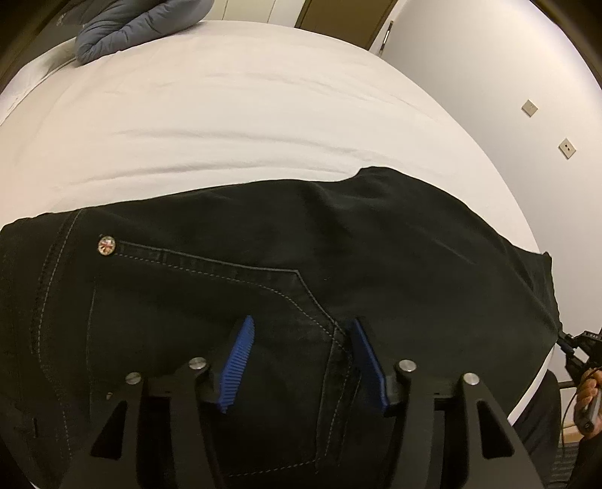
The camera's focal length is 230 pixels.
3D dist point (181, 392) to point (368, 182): 21 cm
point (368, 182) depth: 21 cm
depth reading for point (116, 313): 11 cm
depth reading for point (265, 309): 14 cm
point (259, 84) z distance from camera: 27 cm
